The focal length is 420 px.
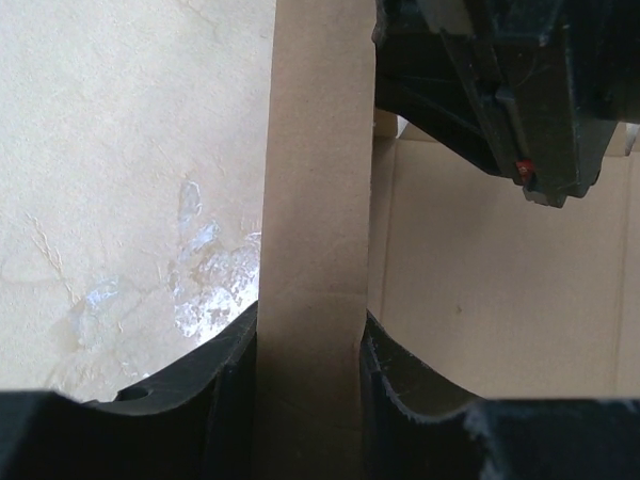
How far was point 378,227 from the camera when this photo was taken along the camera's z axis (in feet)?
0.773

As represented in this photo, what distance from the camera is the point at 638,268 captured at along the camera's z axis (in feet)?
0.731

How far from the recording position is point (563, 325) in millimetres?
225

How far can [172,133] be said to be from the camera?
253 millimetres

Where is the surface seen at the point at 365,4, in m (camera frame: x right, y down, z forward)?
(0.012, -0.063, 0.110)

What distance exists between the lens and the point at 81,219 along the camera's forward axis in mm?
256

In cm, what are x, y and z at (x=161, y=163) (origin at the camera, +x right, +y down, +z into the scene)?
(-9.5, -4.6, 25.3)

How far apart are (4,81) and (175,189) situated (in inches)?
5.02

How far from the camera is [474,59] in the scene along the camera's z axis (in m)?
0.083

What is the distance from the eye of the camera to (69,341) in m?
0.255

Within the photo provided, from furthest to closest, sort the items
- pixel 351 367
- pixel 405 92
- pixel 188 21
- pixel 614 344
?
pixel 188 21 → pixel 614 344 → pixel 405 92 → pixel 351 367

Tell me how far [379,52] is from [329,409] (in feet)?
0.319

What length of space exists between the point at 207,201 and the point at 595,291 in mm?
228

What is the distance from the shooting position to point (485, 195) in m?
0.234

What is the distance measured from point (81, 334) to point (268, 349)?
200 millimetres

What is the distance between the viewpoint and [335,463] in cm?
10.3

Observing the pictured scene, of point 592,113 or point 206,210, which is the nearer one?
point 592,113

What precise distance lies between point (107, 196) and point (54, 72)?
3.32 inches

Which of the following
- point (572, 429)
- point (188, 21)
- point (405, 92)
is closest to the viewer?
point (572, 429)

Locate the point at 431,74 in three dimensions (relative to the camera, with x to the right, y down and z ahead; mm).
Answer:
(32, -47, 118)

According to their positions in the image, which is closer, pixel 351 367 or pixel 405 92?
pixel 351 367

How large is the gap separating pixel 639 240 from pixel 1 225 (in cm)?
37.5

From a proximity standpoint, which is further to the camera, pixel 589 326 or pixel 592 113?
pixel 589 326
